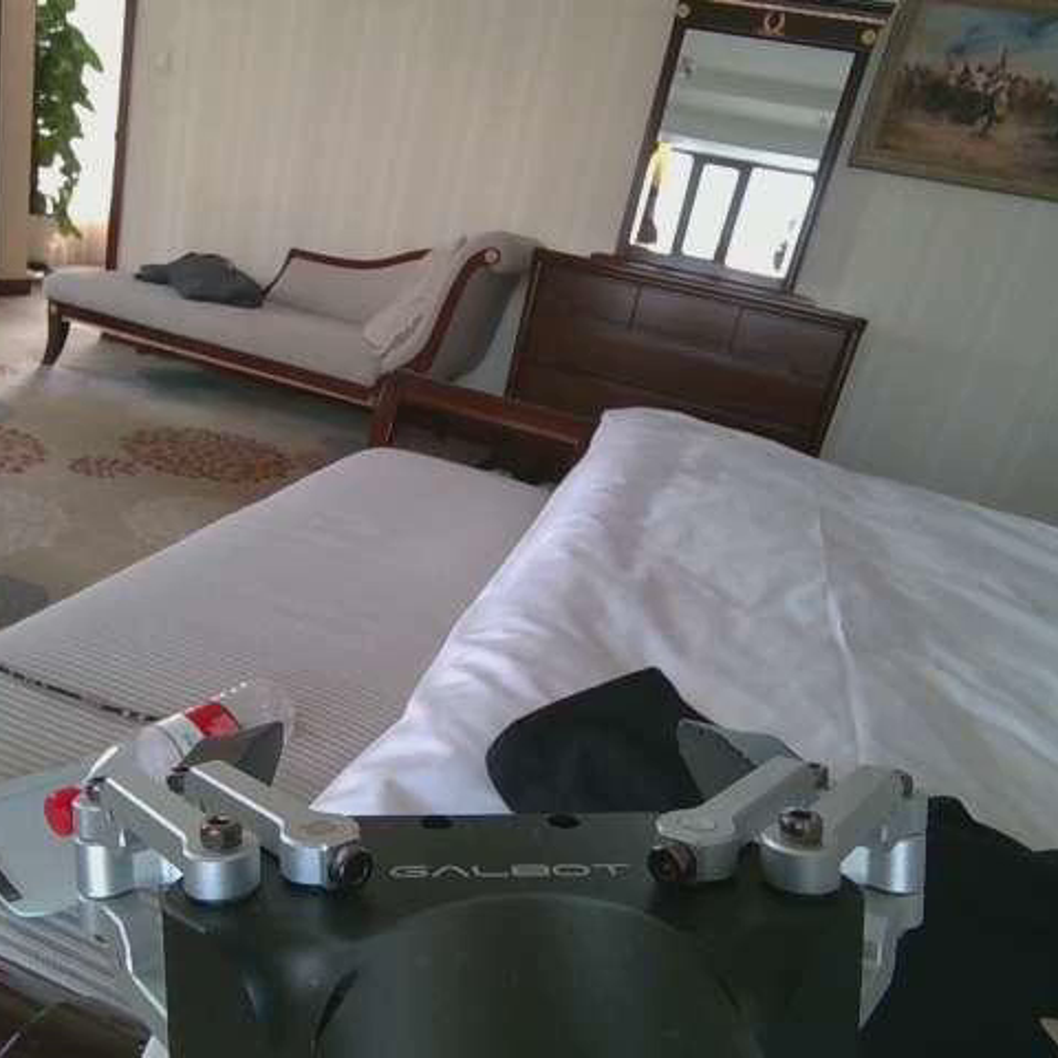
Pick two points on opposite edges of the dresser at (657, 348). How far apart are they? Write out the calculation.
Actual span ≈ 113.8 cm
Opposite edges: (521, 320), (840, 386)
Span in the image = √((840 − 521)² + (386 − 320)²) = 326 px
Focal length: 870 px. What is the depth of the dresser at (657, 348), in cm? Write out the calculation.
Distance = focal length × actual span ÷ span in the image = 870 × 113.8 ÷ 326 = 303.7 cm
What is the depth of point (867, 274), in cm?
324.9
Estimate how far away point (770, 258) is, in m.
3.307
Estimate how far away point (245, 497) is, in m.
2.617
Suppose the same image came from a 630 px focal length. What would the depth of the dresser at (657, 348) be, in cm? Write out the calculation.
Distance = focal length × actual span ÷ span in the image = 630 × 113.8 ÷ 326 = 219.9 cm
